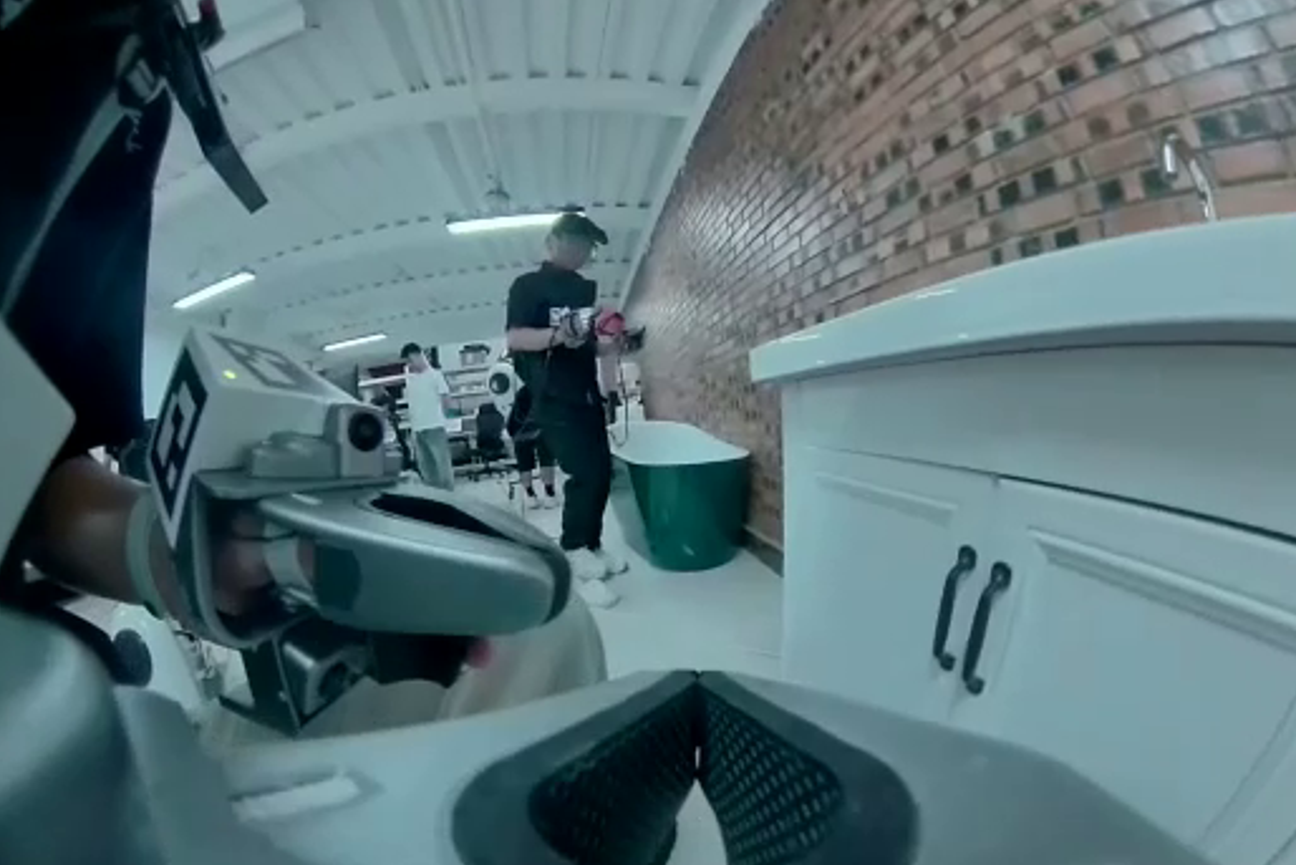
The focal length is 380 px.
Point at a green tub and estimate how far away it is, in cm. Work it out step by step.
Position in the image: (682, 498)
Endpoints: (634, 496), (747, 496)
Apparent span = 747 − 634 = 113 px
Physical span ≈ 53.0 cm
Distance = focal length × physical span ÷ apparent span = 380 × 53.0 ÷ 113 = 178.2 cm
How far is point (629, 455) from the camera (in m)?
1.818
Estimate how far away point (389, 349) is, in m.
4.433
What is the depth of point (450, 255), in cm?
358.6
